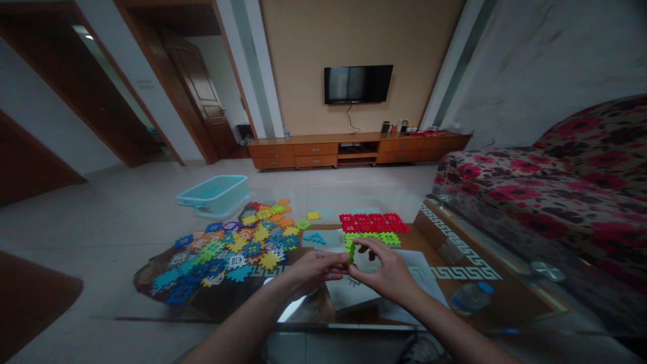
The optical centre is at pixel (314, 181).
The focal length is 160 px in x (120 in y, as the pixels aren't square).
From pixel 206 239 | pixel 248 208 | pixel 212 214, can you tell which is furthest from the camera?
pixel 248 208

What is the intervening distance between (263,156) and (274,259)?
1.744m

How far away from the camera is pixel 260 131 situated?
208.2 centimetres

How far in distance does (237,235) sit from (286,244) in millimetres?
179

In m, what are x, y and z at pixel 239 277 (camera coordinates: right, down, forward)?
(-0.198, 0.335, 0.411)

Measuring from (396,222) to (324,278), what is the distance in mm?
369

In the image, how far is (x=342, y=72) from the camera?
11.033 ft

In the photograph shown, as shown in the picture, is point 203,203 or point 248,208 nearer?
point 203,203

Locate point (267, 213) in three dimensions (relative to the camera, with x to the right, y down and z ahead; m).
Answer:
(-0.194, 0.174, 0.639)

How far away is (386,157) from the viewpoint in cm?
191.8

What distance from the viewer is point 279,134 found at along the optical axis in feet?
6.824

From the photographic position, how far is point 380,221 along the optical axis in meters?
0.575

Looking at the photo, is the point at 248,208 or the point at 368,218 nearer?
the point at 368,218

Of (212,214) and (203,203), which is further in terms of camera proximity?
(212,214)

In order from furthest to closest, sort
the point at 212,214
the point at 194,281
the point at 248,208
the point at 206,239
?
1. the point at 248,208
2. the point at 212,214
3. the point at 206,239
4. the point at 194,281

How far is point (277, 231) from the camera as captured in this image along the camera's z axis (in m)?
0.549

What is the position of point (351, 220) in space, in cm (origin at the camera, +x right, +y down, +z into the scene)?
(13.5, 19.3, 58.4)

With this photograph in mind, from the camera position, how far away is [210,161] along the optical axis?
2.621 metres

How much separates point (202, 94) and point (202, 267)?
2.855 m

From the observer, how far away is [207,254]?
0.469 meters

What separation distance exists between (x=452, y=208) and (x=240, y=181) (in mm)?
1405

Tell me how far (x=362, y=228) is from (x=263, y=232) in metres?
0.346

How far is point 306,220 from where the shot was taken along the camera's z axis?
0.596m
